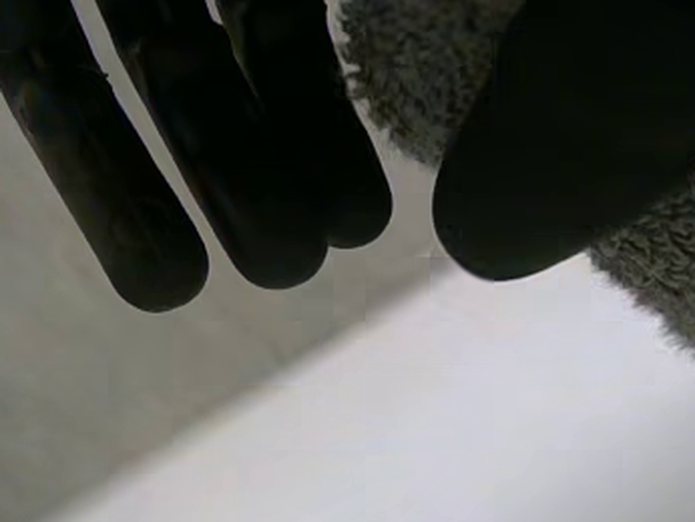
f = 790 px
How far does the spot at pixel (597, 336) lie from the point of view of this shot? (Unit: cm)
Roughly 47.3 cm

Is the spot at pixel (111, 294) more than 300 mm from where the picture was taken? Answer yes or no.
Yes

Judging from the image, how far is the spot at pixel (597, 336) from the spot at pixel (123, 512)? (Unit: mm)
Roughly 339 mm

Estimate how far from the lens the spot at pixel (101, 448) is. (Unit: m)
Roughly 0.595 m

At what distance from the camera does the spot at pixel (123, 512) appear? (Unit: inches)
Roughly 21.3 in

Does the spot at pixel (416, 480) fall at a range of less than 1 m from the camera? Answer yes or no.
Yes

